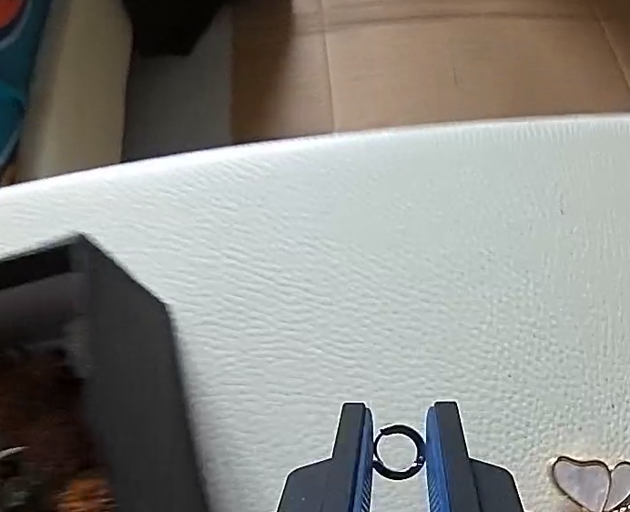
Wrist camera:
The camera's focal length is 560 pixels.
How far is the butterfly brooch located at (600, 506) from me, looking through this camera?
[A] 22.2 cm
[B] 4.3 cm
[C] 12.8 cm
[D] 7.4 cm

[C] 12.8 cm

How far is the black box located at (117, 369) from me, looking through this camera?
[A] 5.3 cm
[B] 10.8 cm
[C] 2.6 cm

[B] 10.8 cm

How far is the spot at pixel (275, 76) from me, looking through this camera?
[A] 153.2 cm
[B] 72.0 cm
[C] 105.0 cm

[B] 72.0 cm

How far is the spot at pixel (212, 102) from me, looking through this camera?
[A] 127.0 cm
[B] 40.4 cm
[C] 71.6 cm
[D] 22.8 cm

[C] 71.6 cm

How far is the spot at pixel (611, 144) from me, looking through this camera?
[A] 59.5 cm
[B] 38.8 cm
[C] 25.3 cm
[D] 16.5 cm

[D] 16.5 cm

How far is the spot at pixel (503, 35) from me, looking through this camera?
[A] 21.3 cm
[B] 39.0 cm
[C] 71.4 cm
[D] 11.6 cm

[C] 71.4 cm

